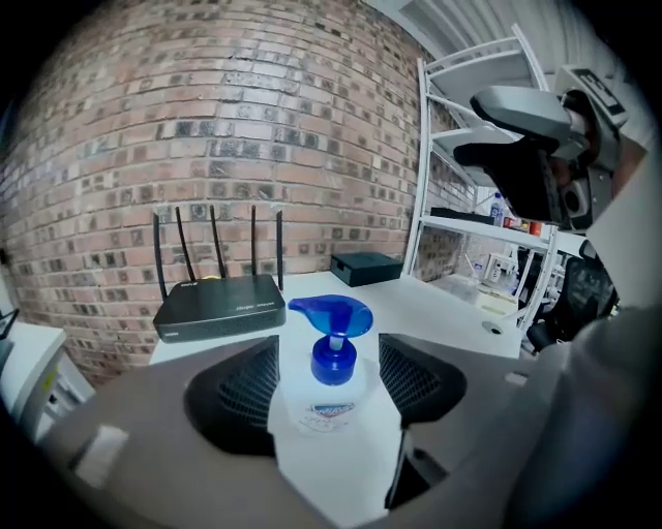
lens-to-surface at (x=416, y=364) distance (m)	0.06
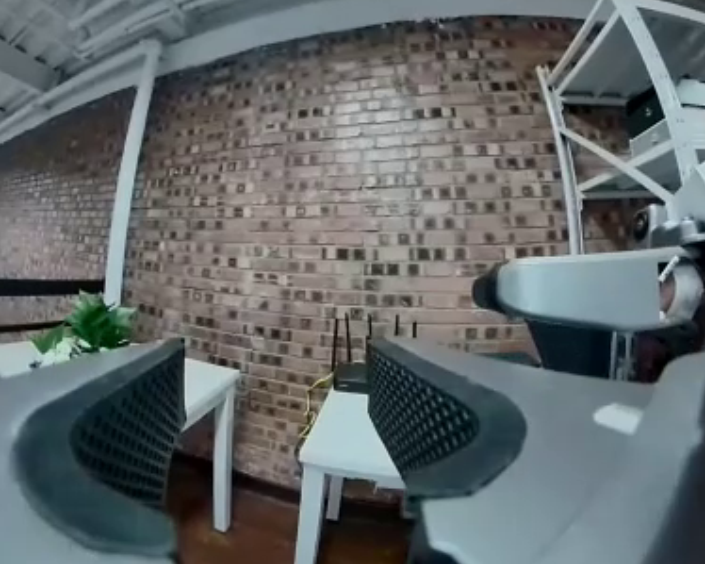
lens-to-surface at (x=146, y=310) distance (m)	1.32
